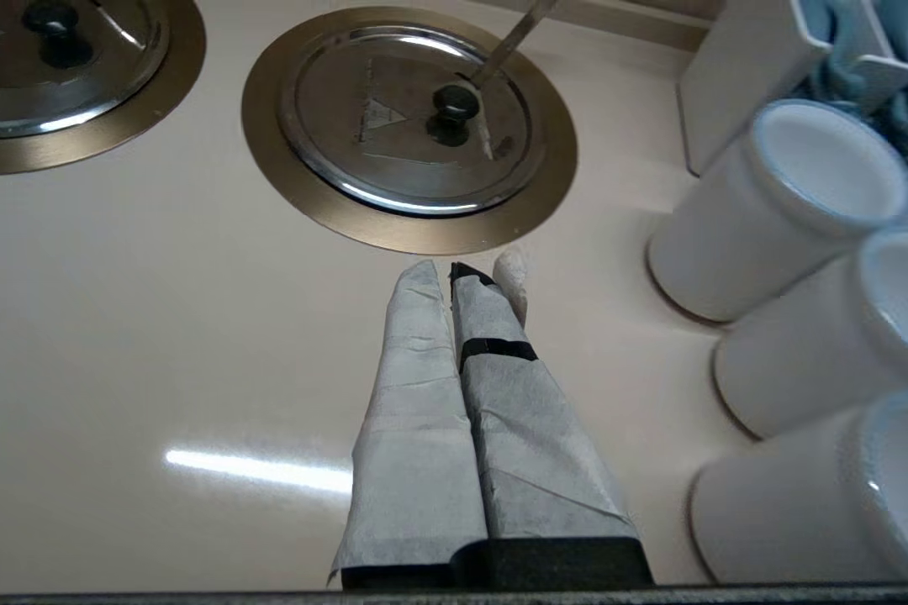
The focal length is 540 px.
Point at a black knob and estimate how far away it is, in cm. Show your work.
Pixel: (457, 106)
Opposite edges: (440, 143), (463, 86)
Apparent size = sqrt((463 - 440)**2 + (143 - 86)**2) = 61 px
Physical size ~ 5.7 cm
Distance from the camera = focal length * physical size / apparent size = 540 * 5.7 / 61 = 50.5 cm
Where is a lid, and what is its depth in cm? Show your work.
Pixel: (367, 76)
Opposite edges: (286, 77), (541, 162)
Apparent size = sqrt((541 - 286)**2 + (162 - 77)**2) = 269 px
Physical size ~ 23.8 cm
Distance from the camera = focal length * physical size / apparent size = 540 * 23.8 / 269 = 47.8 cm
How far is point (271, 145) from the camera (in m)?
0.441
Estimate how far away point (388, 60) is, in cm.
51.3
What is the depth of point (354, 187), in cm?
42.7
